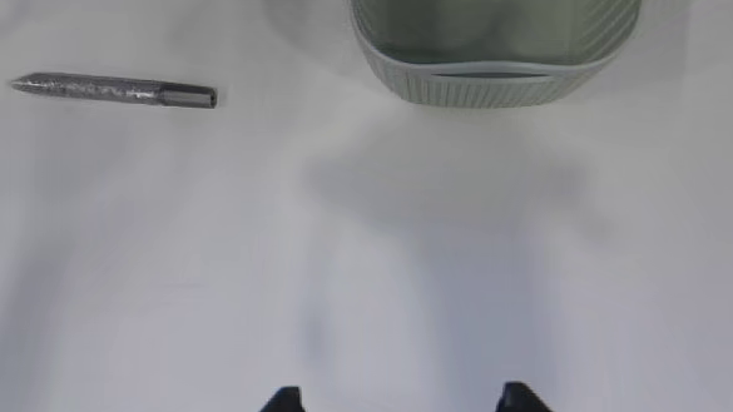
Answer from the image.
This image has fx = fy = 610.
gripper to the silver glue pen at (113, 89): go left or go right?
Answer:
left
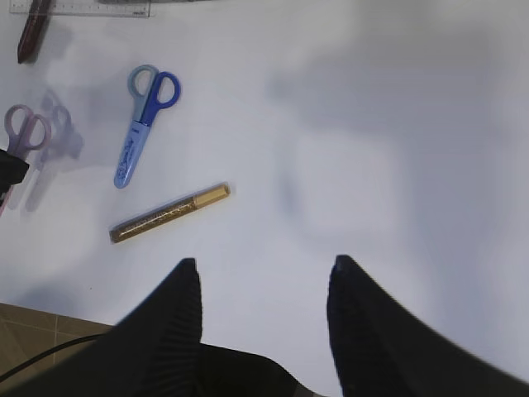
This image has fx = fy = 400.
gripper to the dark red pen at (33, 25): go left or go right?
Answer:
left
